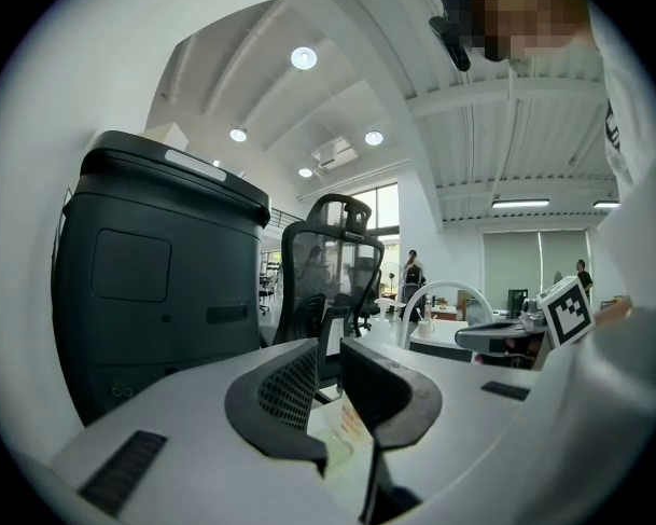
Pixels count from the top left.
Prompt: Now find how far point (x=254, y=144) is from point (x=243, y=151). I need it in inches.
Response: 20.4

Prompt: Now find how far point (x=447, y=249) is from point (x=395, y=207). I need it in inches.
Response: 92.2

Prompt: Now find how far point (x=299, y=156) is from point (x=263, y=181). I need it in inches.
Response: 71.8

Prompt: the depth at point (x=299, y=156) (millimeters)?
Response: 5879

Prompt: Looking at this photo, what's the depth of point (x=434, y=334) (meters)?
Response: 0.907

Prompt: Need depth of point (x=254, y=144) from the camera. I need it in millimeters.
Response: 4915

